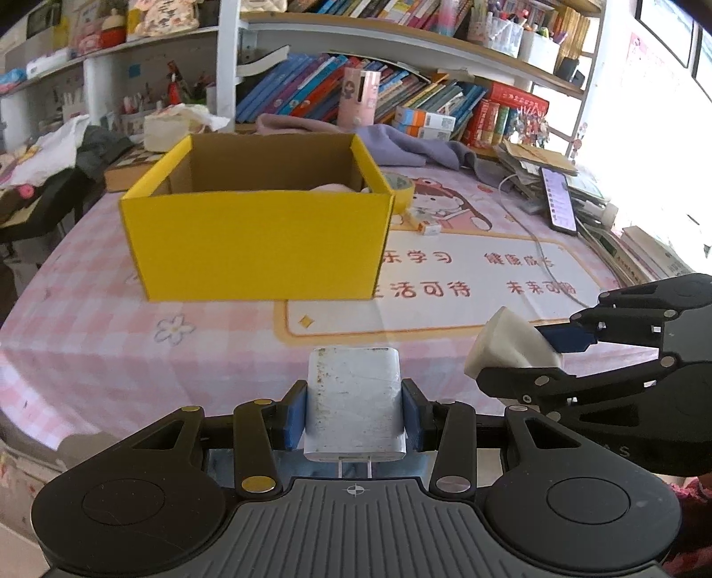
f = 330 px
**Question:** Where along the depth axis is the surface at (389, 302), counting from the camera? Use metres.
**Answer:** Around 0.341 m

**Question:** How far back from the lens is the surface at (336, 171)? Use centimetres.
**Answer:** Around 43.4 cm

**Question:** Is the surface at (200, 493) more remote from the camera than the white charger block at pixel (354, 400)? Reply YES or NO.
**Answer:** NO

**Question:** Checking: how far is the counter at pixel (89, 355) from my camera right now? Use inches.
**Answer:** Around 9.2 in

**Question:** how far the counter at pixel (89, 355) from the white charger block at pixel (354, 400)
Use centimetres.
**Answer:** Around 27.2 cm

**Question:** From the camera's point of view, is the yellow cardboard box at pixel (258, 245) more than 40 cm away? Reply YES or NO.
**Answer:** NO

